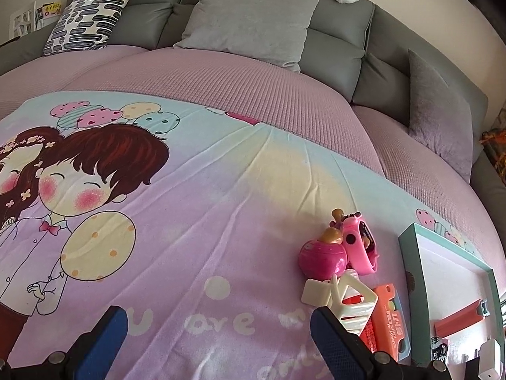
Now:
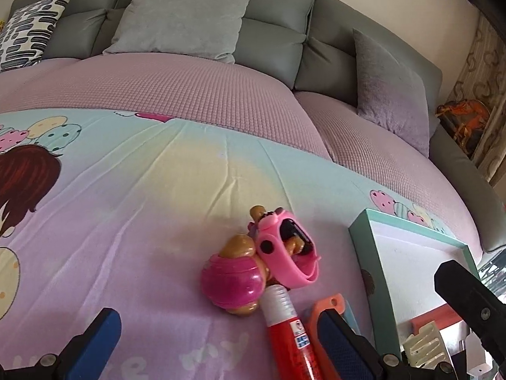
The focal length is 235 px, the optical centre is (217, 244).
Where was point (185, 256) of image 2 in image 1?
[285, 240]
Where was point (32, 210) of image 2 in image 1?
[146, 183]
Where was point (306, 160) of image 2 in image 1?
[368, 176]
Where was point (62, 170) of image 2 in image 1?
[170, 152]
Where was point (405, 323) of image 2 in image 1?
[434, 322]
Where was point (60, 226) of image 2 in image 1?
[178, 201]
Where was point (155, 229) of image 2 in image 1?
[261, 215]
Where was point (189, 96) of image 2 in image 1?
[268, 102]
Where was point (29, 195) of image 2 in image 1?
[140, 169]
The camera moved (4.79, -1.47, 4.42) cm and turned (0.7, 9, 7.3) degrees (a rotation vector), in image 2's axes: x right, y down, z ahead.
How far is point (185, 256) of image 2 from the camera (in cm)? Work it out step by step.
Match in image 1: (285, 240)
Lens distortion: small
Without the rotation = (285, 240) rotated by (-0.7, -9, -7.3) degrees = (246, 237)
Shift in x = 246 − 185 = 61 px
Pixels from centre = 246 − 217 = 29 px
Depth = (focal length × move right − pixels from centre × move ahead) ÷ shift = (235 × 4.79 − 29 × 4.42) ÷ 61 = (1125.65 − 128.18) ÷ 61 = 997.47 ÷ 61 = 16.4 cm
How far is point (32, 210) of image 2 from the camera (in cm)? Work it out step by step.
Match in image 1: (146, 183)
Lens distortion: too large to triangulate
Depth ≈ 14.6 cm
